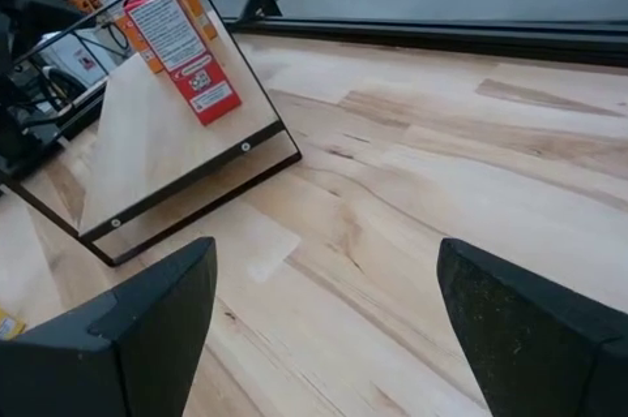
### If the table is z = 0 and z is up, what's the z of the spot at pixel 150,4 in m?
It's 0.159 m up.

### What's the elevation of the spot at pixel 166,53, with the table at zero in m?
It's 0.121 m up.

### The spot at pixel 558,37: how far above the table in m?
Its height is 0.017 m.

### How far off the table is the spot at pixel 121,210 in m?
It's 0.045 m up.

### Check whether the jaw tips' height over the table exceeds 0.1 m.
yes

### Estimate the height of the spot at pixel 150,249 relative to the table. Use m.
Its height is 0.000 m.

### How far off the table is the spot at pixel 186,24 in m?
It's 0.132 m up.

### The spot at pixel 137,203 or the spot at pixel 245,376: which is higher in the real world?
It's the spot at pixel 137,203.

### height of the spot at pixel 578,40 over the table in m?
It's 0.017 m up.

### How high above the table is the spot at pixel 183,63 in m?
It's 0.107 m up.

